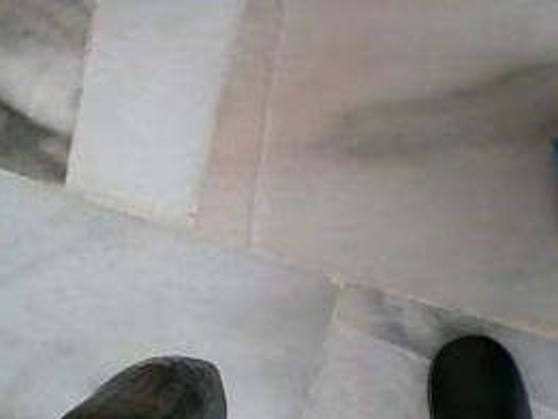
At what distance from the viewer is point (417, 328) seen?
62.9cm

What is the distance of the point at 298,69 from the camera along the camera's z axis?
0.679m

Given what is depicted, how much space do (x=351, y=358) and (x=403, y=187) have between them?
133mm

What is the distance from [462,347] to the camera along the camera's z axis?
61.0 cm

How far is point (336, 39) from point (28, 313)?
31.9 centimetres

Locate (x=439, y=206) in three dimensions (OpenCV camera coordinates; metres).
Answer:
(0.119, -0.002, 0.641)

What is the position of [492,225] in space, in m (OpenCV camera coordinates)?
(0.157, 0.012, 0.631)

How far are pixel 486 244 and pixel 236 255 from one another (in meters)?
0.188

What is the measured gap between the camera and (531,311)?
0.614 m

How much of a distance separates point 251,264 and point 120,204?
0.372 feet

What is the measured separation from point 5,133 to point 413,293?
346 millimetres

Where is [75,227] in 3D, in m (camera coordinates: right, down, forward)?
(-0.157, 0.016, 0.694)

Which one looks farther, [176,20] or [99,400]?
[176,20]

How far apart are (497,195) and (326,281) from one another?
0.465ft

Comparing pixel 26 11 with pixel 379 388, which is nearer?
pixel 379 388

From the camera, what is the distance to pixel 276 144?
67.3 cm

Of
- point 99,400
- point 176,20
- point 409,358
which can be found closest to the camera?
point 99,400

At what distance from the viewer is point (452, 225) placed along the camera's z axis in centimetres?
63.7

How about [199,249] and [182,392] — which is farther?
[199,249]

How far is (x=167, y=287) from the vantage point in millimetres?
672

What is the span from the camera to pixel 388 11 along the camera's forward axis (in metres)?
0.673

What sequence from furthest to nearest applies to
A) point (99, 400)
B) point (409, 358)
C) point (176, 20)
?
point (176, 20), point (409, 358), point (99, 400)

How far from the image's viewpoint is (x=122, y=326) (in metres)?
0.675
